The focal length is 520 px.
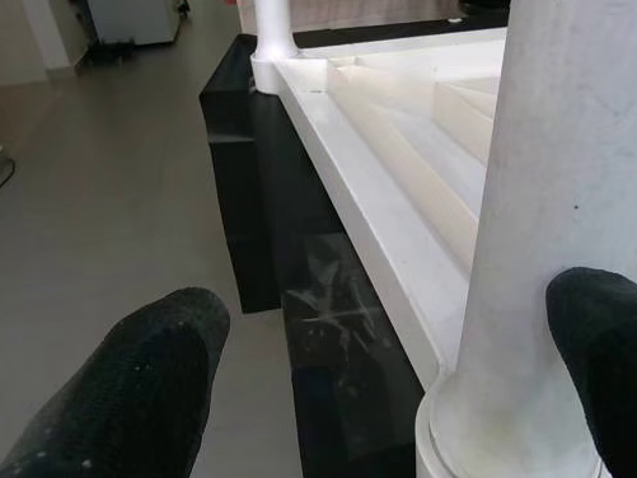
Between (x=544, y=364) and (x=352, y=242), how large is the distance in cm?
18.5

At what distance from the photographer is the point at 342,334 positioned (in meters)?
0.25

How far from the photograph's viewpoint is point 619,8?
78mm

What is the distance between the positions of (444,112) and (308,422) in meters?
0.31

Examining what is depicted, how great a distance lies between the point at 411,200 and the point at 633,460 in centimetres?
22.9

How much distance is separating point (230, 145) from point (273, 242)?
601 mm

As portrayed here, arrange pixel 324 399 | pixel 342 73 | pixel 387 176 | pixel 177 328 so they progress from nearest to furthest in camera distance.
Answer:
1. pixel 177 328
2. pixel 324 399
3. pixel 387 176
4. pixel 342 73

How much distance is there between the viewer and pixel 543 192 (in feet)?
0.31

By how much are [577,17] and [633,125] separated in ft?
0.07

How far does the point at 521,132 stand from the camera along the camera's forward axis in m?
0.10

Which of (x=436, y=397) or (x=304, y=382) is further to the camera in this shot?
(x=304, y=382)

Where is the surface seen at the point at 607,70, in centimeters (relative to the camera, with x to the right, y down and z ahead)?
(4.8, -2.8, 8.3)

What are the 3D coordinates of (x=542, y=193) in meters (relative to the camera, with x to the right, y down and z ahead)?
(0.042, -0.008, 0.096)

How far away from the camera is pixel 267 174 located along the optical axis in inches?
15.68

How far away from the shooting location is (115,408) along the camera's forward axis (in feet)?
0.22

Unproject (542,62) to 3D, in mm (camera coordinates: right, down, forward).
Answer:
(39, -31, 89)

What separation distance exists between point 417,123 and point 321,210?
14.6 cm

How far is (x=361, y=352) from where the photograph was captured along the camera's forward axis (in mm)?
237

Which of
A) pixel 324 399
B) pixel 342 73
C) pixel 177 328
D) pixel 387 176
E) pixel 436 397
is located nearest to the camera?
pixel 177 328

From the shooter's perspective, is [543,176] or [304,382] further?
[304,382]

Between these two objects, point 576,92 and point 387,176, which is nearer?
point 576,92

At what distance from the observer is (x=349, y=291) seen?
0.896 ft

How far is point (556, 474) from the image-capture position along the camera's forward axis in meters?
0.12
